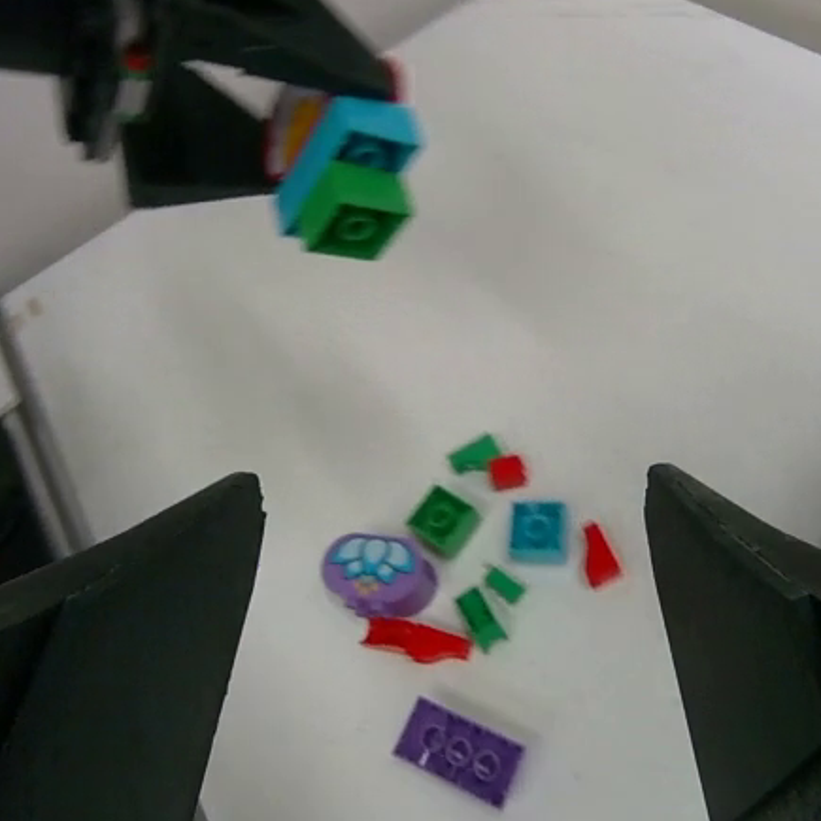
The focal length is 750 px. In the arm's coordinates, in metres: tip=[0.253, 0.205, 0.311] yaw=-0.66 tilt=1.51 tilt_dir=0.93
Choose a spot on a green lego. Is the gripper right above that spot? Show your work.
Green lego: pixel (444, 523)
Where the gripper would land: (596, 759)
Error right in the image ≈ -0.077 m
Error up in the image ≈ 0.128 m
Image right, in the arm's axes = (cos(yaw), sin(yaw)) = (cos(-0.66), sin(-0.66)) = (0.790, -0.613)
Image up, in the arm's axes = (-sin(yaw), cos(yaw)) = (0.613, 0.790)
Move = error right * image right + error up * image up = -0.077 * (0.790, -0.613) + 0.128 * (0.613, 0.790) = (0.018, 0.148) m
Goal = tip + move = (0.253, 0.205) + (0.018, 0.148) = (0.271, 0.353) m
Length of the move = sqrt(0.018^2 + 0.148^2) = 0.149 m
Lined up (within 0.02 m)? 0.149 >= 0.02, so no
